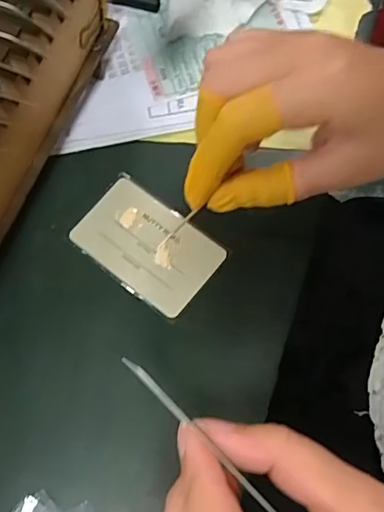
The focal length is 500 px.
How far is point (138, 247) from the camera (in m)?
0.302
